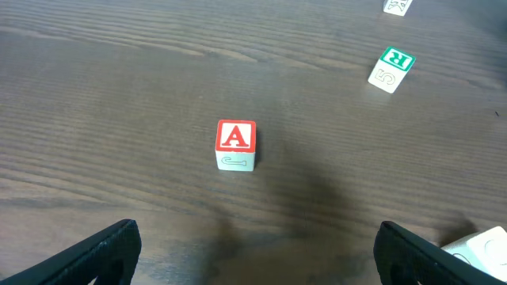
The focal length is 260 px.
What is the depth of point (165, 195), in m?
0.203
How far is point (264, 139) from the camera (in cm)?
23.4
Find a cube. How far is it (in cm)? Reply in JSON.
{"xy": [479, 248], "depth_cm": 16.0}
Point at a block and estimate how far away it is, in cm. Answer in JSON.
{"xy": [234, 147], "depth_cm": 19.2}
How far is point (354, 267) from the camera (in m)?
0.180
